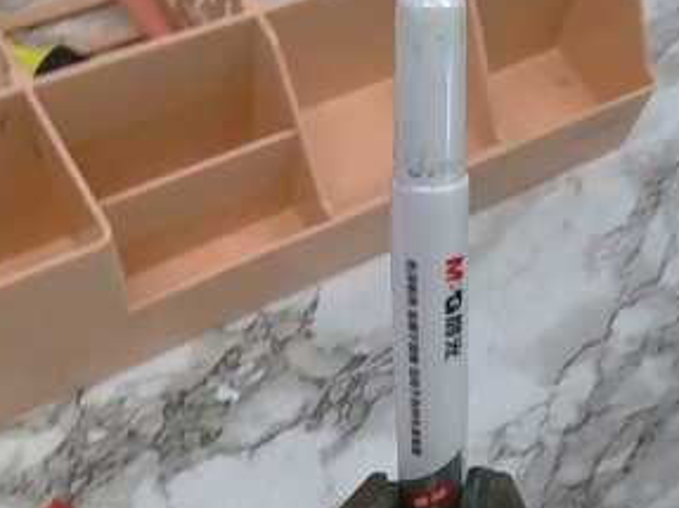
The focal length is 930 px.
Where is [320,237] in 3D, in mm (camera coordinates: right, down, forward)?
(-6, -6, 357)

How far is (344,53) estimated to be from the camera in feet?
1.241

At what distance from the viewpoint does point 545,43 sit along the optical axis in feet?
1.481

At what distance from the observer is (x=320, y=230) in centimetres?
35.3

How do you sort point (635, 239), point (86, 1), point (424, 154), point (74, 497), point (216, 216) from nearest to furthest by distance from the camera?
point (424, 154) → point (74, 497) → point (216, 216) → point (635, 239) → point (86, 1)

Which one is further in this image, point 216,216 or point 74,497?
point 216,216

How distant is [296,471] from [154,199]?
0.110m

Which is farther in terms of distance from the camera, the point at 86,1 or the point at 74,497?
the point at 86,1

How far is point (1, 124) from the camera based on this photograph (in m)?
0.321

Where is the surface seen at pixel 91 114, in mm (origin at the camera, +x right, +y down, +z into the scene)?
(-82, -46, 337)

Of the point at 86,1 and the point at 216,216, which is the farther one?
the point at 86,1

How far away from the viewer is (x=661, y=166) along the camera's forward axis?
43.3cm

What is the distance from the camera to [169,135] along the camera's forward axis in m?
0.365

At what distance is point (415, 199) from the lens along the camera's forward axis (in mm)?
114

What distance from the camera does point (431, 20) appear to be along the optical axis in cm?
10.5

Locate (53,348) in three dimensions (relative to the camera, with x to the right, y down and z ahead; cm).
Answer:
(-9.5, 3.2, 32.5)

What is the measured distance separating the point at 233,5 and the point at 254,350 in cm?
12.7

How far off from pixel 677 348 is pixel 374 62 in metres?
0.175

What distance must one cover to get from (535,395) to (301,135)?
0.449 ft

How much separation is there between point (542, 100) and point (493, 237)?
0.081 meters

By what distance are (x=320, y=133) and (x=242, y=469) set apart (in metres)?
0.139

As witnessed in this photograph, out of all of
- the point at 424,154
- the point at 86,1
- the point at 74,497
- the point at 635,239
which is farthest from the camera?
the point at 86,1

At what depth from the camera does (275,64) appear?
33.9cm
